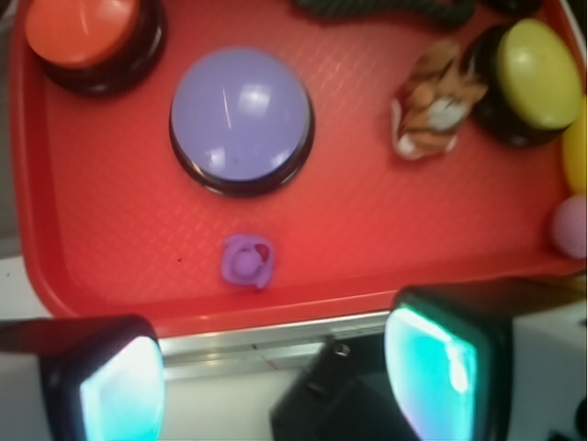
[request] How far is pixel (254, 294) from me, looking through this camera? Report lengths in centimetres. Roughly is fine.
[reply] 19 cm.
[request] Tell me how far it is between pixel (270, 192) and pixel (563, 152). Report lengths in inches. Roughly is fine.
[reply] 8 in.
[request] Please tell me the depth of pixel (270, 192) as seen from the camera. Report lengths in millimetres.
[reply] 187 mm.
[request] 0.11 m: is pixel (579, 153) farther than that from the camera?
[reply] Yes.
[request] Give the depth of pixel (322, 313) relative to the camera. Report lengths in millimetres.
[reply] 181 mm.
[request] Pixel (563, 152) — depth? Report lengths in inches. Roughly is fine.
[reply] 8 in.
